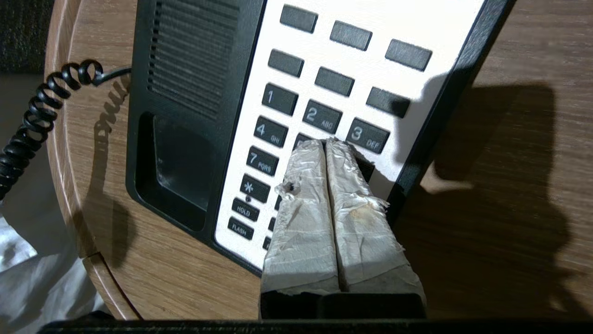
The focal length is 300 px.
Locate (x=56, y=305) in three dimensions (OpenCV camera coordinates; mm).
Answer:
(-474, 272, 570)

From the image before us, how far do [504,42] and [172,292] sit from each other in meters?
0.256

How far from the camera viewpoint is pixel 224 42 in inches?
5.05

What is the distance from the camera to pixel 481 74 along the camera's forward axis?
12.9cm

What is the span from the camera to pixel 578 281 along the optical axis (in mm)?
132

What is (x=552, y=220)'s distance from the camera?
0.430 ft

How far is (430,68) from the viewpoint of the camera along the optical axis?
105 millimetres

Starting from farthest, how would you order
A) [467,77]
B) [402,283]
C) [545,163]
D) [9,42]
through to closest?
[9,42], [545,163], [467,77], [402,283]

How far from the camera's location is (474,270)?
148mm

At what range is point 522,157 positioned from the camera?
13.0 cm

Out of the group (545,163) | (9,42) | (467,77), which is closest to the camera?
(467,77)

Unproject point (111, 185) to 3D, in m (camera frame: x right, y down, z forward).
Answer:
(-0.143, 0.014, 0.224)

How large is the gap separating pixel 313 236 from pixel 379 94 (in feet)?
0.205

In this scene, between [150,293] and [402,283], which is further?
[150,293]

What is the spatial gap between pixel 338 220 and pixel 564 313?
0.134 metres

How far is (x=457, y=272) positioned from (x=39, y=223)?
63.2 centimetres

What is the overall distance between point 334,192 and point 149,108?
0.113 m

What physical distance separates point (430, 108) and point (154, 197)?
6.33 inches

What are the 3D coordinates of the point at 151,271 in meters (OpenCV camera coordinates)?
(-0.115, 0.081, 0.230)

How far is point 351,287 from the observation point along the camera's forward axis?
0.070 m

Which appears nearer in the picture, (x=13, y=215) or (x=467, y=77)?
(x=467, y=77)

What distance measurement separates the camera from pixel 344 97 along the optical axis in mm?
118
